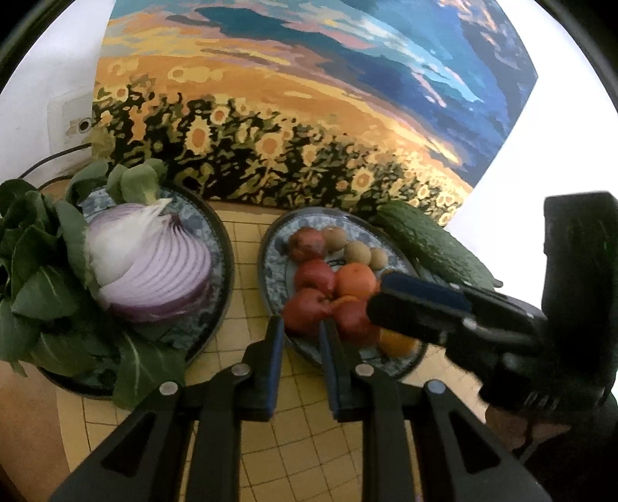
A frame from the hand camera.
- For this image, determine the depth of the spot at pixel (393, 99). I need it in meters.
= 0.170
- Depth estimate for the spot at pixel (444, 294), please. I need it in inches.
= 4.6
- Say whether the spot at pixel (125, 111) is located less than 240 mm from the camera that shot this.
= Yes.
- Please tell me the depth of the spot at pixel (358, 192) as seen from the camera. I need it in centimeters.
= 25.4
